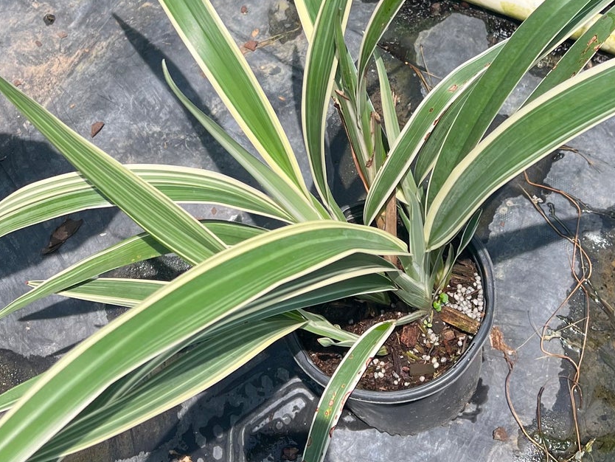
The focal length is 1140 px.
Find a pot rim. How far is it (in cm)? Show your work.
Position in the image: (436, 381)
Edges: (319, 390), (494, 305)
Span in the image = √((494 - 319)² + (390 - 305)²) = 195 px
Actual span ≈ 15.2 cm
Depth = focal length · actual span / span in the image = 1140 · 15.2 / 195 = 88.9 cm
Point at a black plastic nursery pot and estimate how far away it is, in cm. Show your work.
Position in the image: (431, 392)
Edges: (355, 415), (492, 324)
Span in the image = √((492 - 355)² + (415 - 324)²) = 164 px
Actual span ≈ 13.5 cm
Depth = focal length · actual span / span in the image = 1140 · 13.5 / 164 = 93.8 cm
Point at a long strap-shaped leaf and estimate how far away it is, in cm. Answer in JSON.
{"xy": [339, 14], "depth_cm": 83.7}
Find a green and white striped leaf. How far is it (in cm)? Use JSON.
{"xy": [86, 196], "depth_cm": 82.1}
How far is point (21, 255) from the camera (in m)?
1.154
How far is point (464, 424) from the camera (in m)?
1.007
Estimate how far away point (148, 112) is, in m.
1.223
